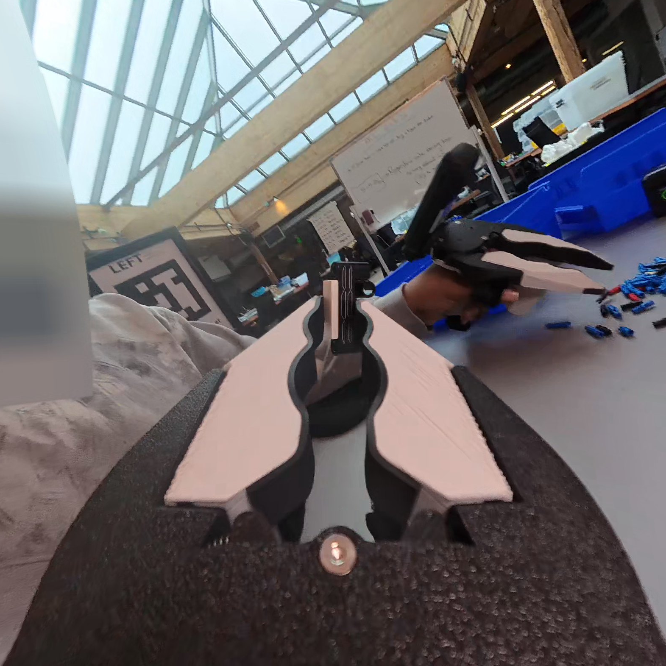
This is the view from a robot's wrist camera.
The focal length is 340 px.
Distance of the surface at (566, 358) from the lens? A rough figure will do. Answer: I'd estimate 29 centimeters.
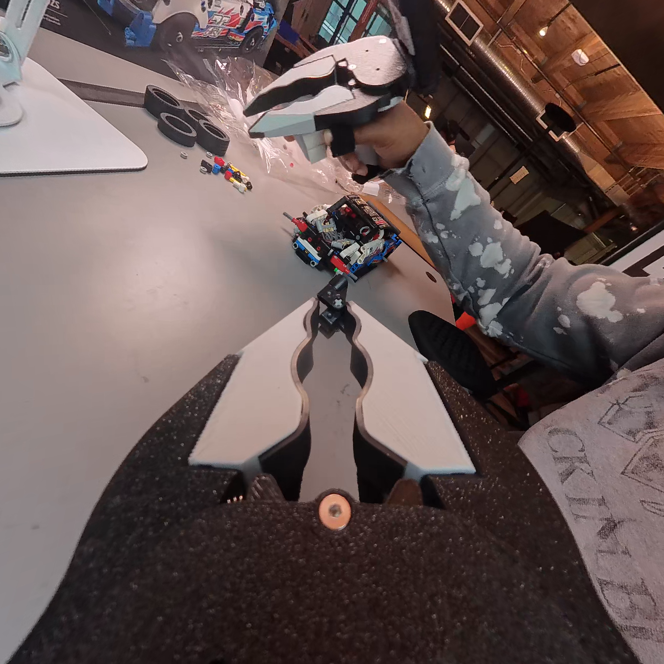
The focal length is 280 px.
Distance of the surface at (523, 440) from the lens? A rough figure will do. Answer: I'd estimate 32 centimeters.
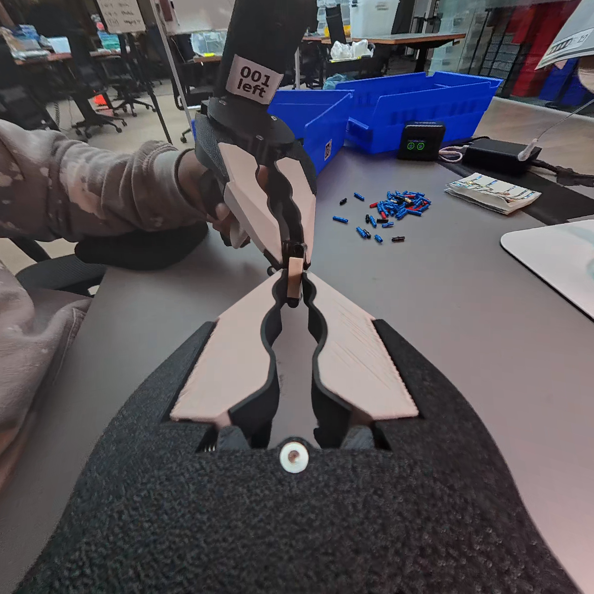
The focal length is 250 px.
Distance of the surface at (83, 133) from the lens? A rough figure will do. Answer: I'd estimate 348 centimeters.
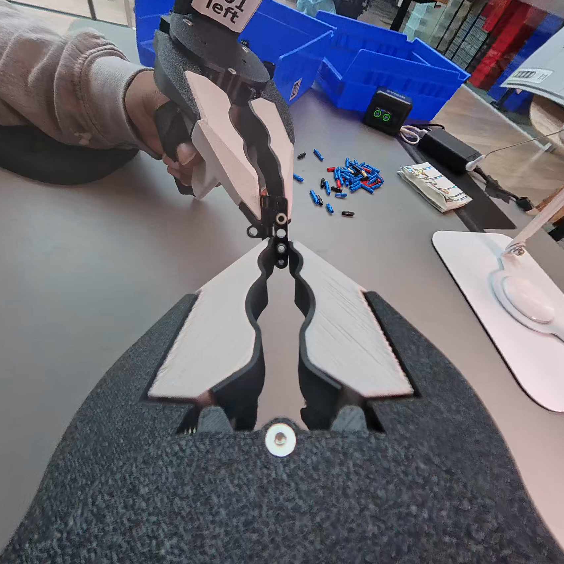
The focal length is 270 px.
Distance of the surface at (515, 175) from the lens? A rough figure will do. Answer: I'd estimate 238 centimeters.
